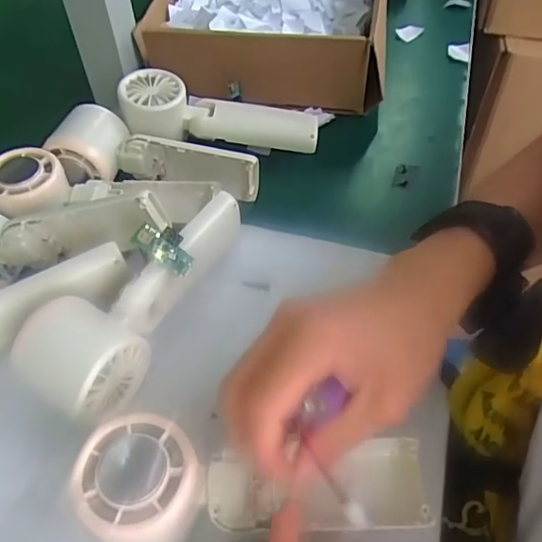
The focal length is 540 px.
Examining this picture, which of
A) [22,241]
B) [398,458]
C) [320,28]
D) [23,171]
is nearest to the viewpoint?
[398,458]

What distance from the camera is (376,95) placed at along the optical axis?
47.5cm

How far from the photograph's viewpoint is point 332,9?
54.8 centimetres

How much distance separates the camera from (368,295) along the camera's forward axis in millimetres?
263

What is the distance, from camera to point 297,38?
439mm

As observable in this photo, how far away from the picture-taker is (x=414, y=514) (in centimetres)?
26.0

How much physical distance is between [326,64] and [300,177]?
98 millimetres

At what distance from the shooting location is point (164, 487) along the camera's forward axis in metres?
0.24

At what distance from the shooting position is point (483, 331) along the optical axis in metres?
0.31

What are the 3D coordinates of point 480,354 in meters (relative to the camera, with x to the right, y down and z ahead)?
(0.119, 0.047, 0.309)

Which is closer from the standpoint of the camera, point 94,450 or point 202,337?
point 94,450

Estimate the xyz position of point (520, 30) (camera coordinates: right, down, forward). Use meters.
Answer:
(0.359, -0.345, 0.772)

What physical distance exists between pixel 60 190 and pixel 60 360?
0.15m

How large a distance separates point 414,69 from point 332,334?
40.2cm

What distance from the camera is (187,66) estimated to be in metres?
0.48

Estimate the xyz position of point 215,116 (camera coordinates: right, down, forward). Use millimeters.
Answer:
(-46, -127, 440)

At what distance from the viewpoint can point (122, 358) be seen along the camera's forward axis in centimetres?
28.8

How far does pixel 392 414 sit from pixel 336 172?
26.0cm

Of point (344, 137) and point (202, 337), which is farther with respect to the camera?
point (344, 137)

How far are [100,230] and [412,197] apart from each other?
253 mm

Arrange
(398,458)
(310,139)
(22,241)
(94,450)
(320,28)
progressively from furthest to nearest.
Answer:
(320,28) → (310,139) → (22,241) → (398,458) → (94,450)

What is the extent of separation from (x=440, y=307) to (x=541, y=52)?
582 millimetres

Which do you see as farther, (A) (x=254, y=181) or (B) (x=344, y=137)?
(B) (x=344, y=137)
